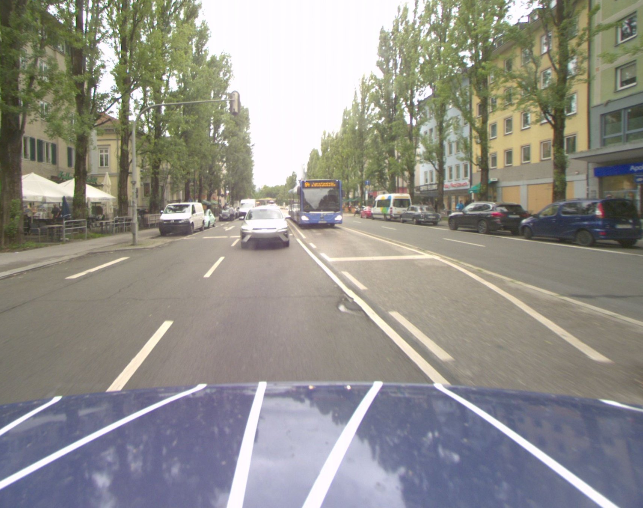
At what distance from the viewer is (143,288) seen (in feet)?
22.3

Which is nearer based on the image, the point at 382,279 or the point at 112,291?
the point at 112,291

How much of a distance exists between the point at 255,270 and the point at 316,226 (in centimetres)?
1468

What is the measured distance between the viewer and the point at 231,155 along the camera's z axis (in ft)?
158

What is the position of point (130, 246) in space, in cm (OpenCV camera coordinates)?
(-833, -30, 1374)

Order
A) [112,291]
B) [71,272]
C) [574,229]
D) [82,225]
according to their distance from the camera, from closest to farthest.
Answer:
[112,291] → [71,272] → [574,229] → [82,225]

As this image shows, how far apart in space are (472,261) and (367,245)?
3.87 meters

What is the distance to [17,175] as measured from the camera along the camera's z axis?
11.2 metres

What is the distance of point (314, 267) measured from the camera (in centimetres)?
931

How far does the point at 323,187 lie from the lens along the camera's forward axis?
2059 cm

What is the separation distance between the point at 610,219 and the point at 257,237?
11952mm

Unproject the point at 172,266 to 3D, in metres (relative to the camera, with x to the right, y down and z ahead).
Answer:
(-4.34, 0.36, 9.42)

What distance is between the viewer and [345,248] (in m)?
12.6

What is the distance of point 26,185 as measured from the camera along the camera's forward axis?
14483mm

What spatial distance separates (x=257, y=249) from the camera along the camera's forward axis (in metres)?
12.8

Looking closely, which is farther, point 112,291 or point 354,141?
point 354,141

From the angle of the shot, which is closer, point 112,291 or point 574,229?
point 112,291

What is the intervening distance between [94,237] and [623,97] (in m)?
32.7

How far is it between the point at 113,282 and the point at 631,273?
12.1m

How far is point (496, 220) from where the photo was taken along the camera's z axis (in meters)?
17.9

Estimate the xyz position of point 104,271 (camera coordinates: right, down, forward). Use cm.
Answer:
(-593, 51, 857)

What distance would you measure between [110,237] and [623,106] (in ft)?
105

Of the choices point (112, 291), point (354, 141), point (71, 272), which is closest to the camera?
point (112, 291)
